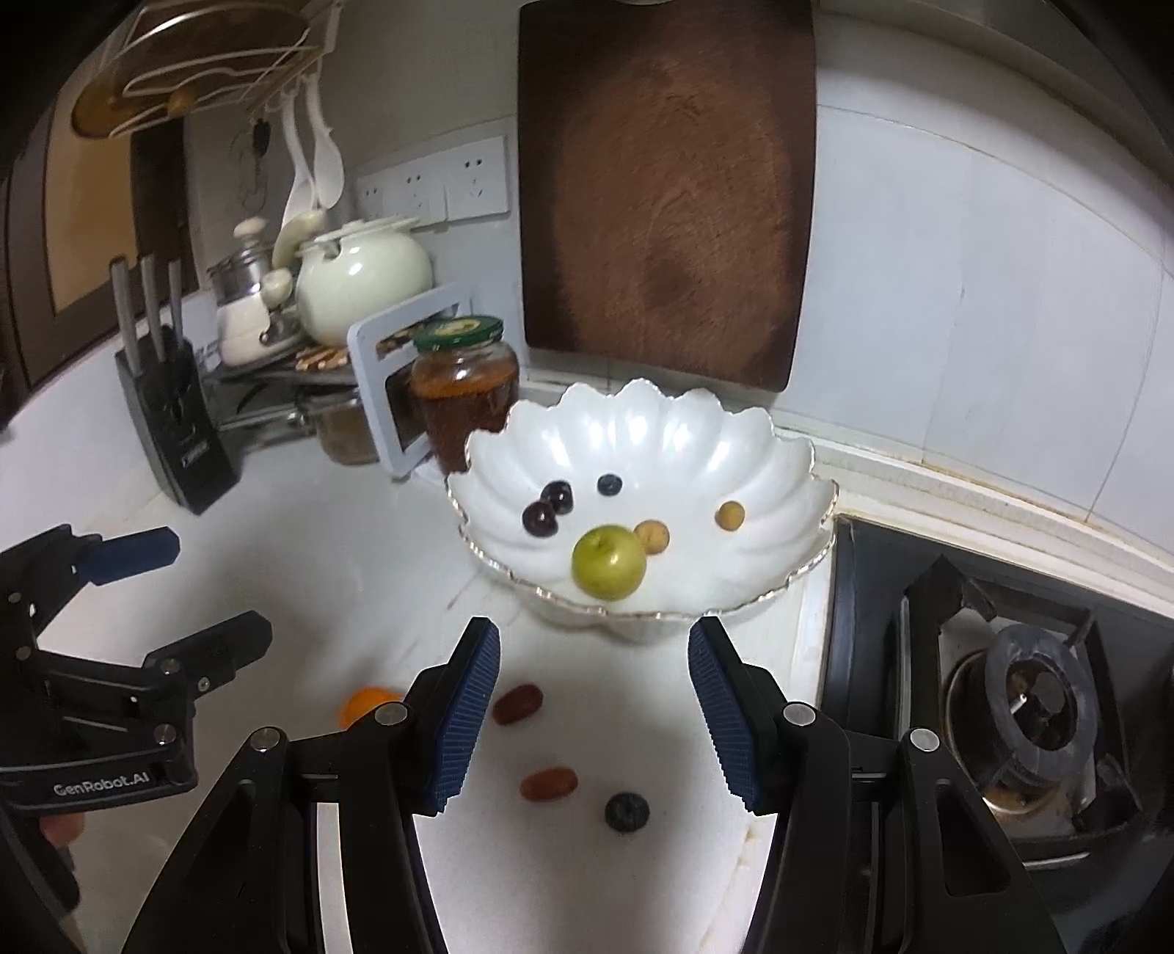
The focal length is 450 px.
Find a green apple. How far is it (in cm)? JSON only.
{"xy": [608, 562], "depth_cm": 27.9}
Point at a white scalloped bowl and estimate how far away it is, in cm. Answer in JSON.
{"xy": [778, 470], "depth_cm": 36.3}
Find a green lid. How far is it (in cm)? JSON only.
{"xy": [460, 333], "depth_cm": 35.6}
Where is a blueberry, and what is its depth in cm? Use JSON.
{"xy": [626, 812], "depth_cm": 18.5}
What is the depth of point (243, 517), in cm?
40.2
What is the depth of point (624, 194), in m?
0.32
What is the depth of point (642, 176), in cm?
30.6
